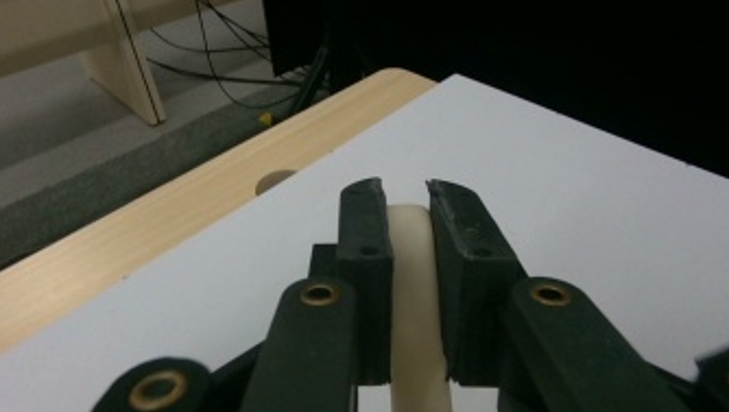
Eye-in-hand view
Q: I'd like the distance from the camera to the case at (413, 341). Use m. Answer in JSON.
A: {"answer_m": 0.089}
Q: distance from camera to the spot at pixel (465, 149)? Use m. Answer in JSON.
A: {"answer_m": 0.435}
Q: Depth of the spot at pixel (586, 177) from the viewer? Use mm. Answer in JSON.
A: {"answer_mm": 402}
